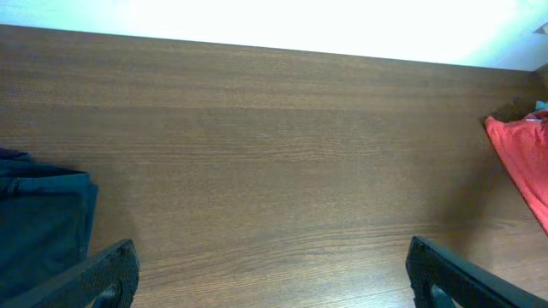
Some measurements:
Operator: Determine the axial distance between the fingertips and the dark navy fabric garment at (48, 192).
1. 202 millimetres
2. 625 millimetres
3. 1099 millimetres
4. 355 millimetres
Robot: 1
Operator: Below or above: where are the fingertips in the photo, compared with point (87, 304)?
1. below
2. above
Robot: 2
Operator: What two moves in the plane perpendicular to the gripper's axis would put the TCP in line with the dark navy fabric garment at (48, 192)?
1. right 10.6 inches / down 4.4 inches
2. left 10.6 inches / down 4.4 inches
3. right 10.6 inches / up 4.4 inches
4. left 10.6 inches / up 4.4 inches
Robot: 2
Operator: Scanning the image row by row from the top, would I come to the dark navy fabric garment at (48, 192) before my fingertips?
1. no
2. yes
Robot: 2
